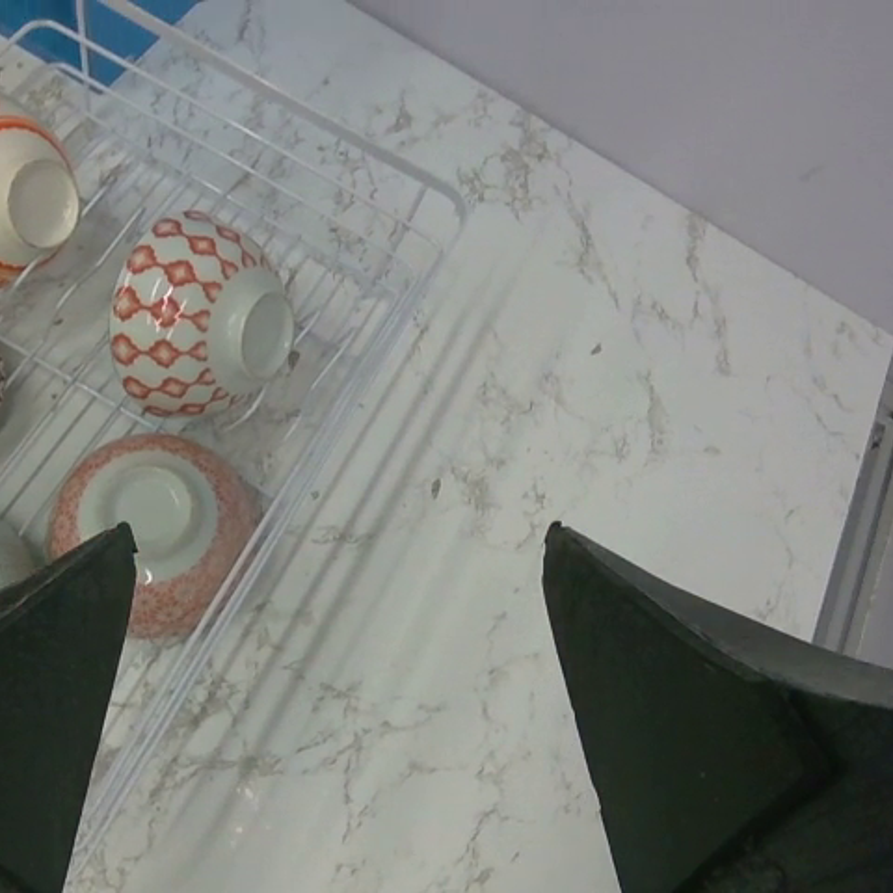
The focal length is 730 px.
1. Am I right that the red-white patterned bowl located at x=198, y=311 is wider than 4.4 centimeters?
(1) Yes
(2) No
1
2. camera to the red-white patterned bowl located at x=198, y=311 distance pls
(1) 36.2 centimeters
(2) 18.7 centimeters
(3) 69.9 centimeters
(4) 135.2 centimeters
1
